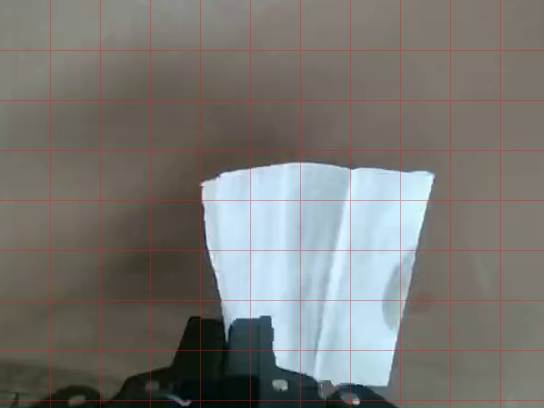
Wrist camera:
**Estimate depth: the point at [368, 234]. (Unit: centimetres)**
~20.5 centimetres

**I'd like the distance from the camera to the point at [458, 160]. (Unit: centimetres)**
~20.7 centimetres

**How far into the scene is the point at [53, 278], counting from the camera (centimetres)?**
~19.1 centimetres

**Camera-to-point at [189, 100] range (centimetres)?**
~17.3 centimetres

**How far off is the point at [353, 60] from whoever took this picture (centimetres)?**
~18.0 centimetres

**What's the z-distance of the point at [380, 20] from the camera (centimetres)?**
~17.6 centimetres

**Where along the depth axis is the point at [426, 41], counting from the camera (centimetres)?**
~18.2 centimetres

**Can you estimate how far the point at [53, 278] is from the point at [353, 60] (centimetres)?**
~16.8 centimetres

